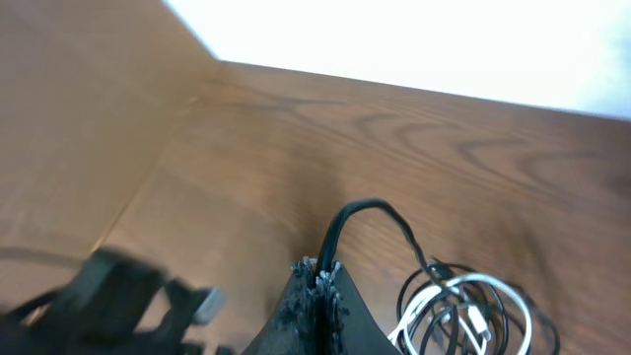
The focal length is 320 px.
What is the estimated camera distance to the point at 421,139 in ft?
1.917

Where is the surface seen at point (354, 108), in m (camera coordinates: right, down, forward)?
(0.089, -0.143, 0.683)

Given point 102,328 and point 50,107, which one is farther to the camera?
point 50,107

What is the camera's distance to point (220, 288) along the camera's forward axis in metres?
0.635

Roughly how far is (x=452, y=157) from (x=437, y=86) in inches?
5.80

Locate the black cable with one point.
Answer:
(337, 224)

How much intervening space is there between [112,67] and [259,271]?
583mm

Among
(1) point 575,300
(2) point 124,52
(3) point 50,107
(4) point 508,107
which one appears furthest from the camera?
(2) point 124,52

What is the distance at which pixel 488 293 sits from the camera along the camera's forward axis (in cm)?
44.1

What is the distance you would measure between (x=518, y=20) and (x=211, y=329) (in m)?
0.686

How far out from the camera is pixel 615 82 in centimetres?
39.3

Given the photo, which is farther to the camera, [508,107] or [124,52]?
[124,52]

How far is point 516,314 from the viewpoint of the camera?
0.422m

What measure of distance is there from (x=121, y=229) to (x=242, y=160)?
1.287 feet

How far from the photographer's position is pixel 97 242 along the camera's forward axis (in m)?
0.839

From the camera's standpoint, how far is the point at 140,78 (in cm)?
79.8

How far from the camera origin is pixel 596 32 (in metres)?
0.346

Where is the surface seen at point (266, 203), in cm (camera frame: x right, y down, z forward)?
(-9.7, 5.8, 68.0)
